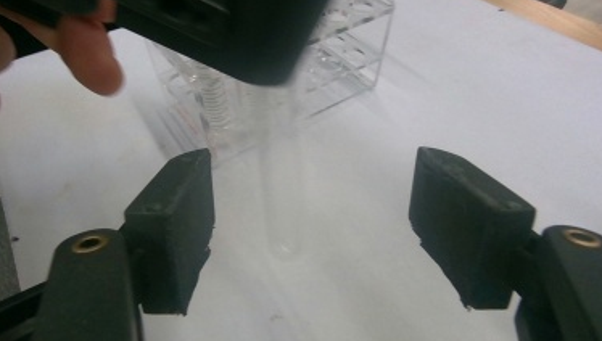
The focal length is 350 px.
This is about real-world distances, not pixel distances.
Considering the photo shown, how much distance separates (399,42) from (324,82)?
13.2cm

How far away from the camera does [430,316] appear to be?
0.180 meters

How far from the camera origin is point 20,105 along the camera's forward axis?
278 mm

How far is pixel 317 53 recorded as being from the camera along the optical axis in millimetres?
266

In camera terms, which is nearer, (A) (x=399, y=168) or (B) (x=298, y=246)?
(B) (x=298, y=246)

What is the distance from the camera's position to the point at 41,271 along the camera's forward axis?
19.1cm

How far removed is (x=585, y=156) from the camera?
0.254 meters

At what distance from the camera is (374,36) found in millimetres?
354

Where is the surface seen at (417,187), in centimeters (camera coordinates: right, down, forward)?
(3.3, 0.5, 9.9)

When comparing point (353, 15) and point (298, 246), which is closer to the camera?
point (298, 246)

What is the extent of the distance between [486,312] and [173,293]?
172 mm

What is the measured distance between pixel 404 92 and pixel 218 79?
0.548ft

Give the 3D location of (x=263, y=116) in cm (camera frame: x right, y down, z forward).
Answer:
(-2.7, -3.8, 24.9)

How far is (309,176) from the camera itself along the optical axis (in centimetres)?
23.7

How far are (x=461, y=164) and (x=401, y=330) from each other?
11.8 cm

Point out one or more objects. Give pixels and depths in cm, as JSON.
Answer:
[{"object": "tube", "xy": [284, 201], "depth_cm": 22.3}]

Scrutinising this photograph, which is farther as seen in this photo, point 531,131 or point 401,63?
point 401,63

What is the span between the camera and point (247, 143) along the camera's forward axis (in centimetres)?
25.2
